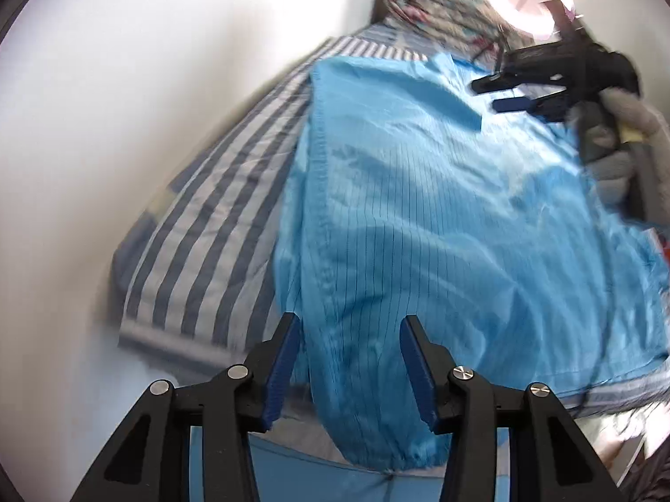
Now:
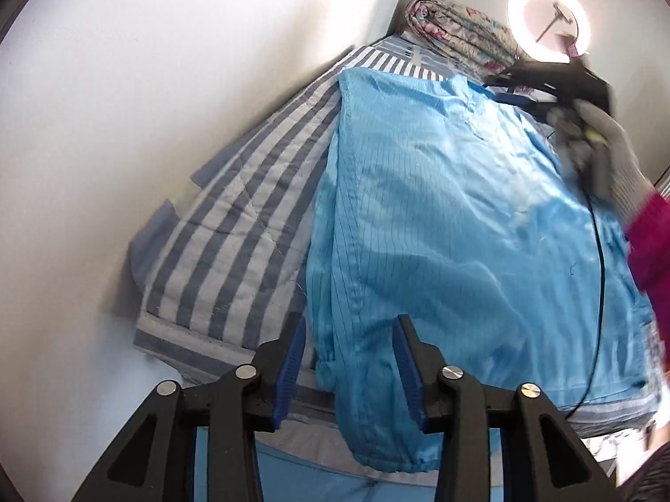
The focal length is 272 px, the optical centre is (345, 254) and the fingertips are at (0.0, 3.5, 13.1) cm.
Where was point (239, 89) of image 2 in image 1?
[207, 96]
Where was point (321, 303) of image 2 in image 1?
[290, 289]
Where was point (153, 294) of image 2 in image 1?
[132, 298]
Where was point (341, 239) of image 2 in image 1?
[310, 222]
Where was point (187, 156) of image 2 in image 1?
[162, 165]
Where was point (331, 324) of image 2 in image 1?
[301, 309]
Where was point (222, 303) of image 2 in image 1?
[193, 301]
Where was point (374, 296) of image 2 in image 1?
[348, 273]
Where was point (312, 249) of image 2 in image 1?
[280, 238]
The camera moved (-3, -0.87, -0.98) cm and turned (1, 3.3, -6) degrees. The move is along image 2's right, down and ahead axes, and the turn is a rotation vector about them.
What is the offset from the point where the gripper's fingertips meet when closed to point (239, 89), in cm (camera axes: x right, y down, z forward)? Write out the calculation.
In image 1: (207, 96)
Lens distortion: too large to triangulate
Depth by eye ≈ 22.6 cm
Right of the camera ≈ -10.9 cm
Down from the camera ≈ -16.9 cm
Offset = (right, down, depth) - fingertips = (-10.9, -16.9, 22.6) - (0.0, 3.5, 13.1) = (-10.9, -20.4, 9.5) cm
Between the fingers? no
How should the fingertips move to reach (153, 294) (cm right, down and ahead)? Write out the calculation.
In image 1: (132, 298)
Lens distortion: too large to triangulate
Depth by eye ≈ 13.6 cm
Right of the camera ≈ -11.9 cm
Down from the camera ≈ 2.5 cm
Offset = (right, down, depth) - fingertips = (-11.9, 2.5, 13.6) - (0.0, 3.5, 13.1) = (-11.9, -1.0, 0.5) cm
Between the fingers? no
